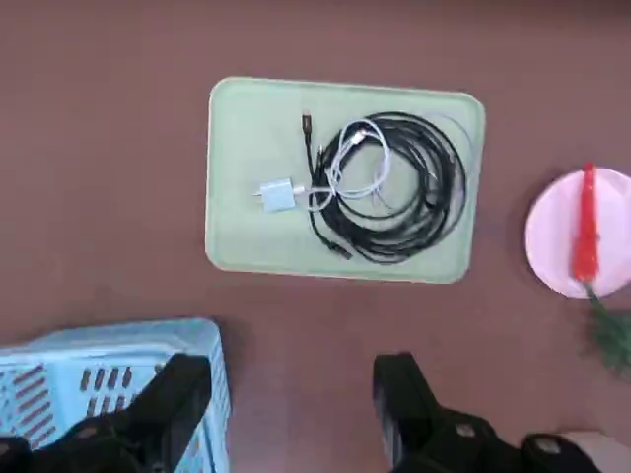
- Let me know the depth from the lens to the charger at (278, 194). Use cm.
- 54.0 cm
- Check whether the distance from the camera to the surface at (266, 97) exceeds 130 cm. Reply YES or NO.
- NO
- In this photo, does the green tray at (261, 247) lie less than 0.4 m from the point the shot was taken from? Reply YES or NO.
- NO
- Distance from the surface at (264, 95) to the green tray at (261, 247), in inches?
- 8.4 in
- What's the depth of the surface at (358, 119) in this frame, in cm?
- 51.9 cm
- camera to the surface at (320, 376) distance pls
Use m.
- 0.578 m
